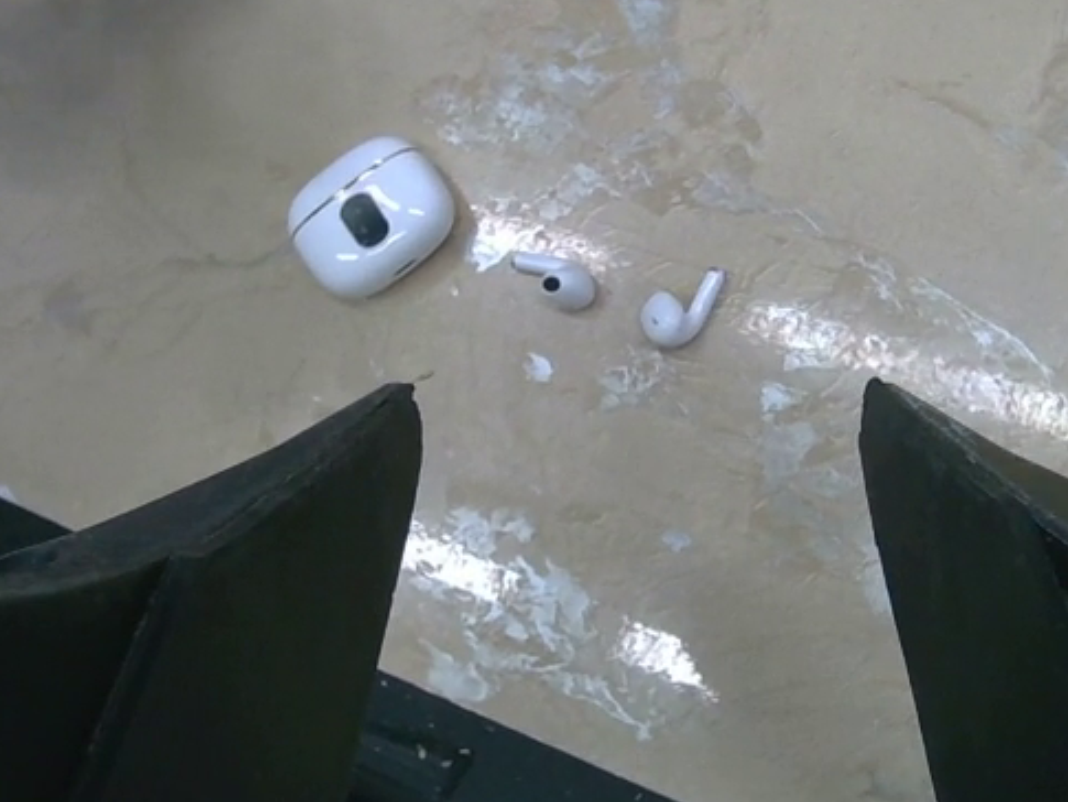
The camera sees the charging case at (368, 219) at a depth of 0.280 meters.
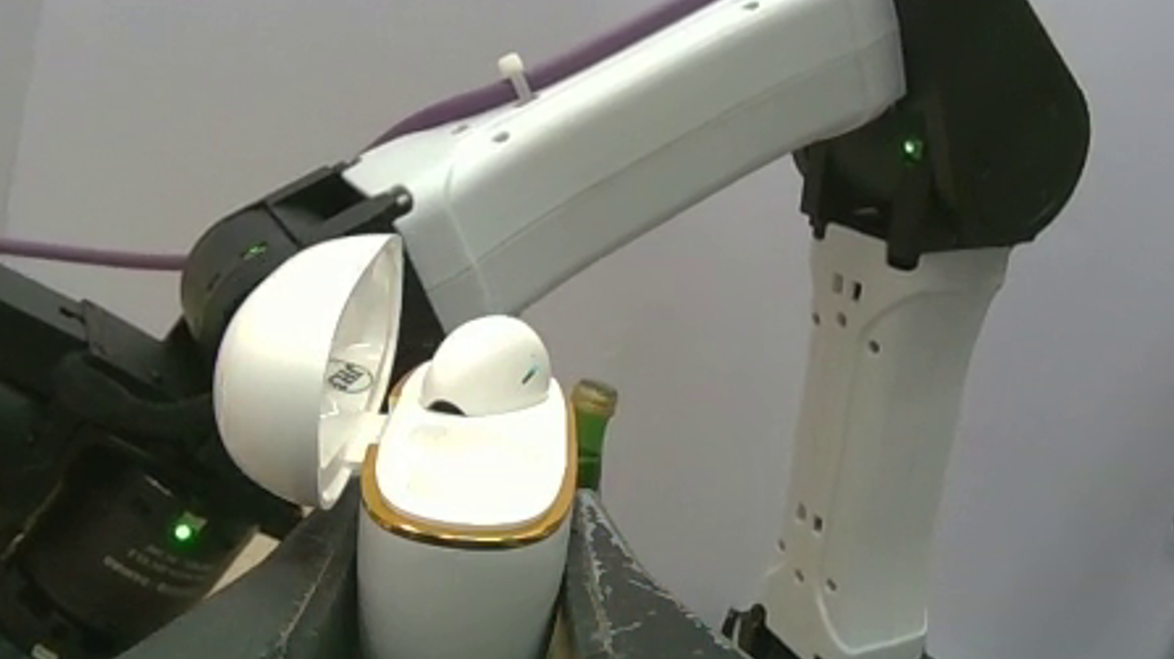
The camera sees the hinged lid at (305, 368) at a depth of 0.115 meters.
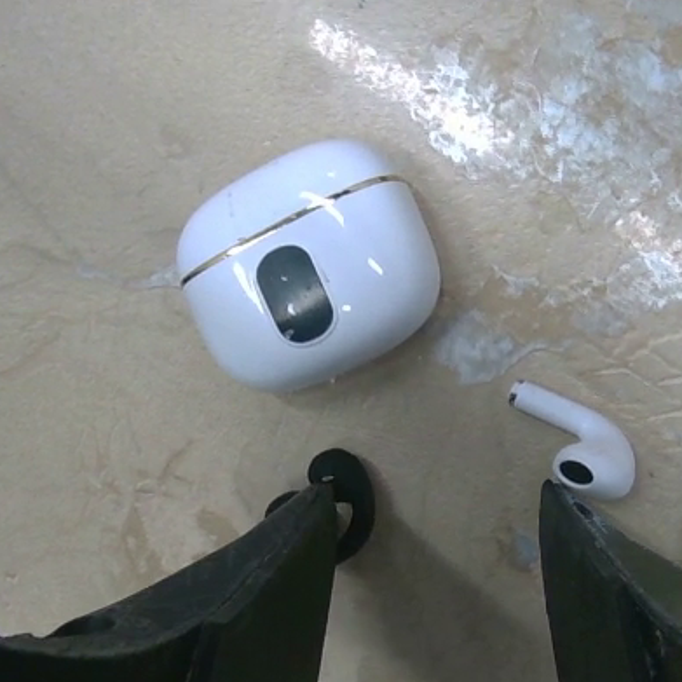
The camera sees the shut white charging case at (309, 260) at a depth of 0.133 meters.
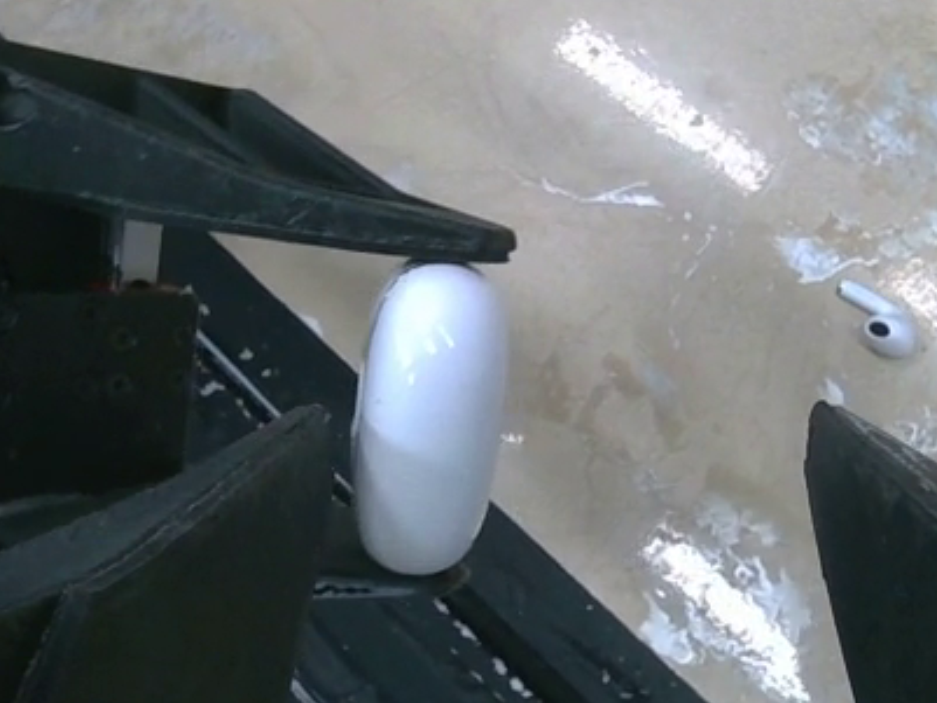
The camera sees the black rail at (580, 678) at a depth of 0.324 meters.
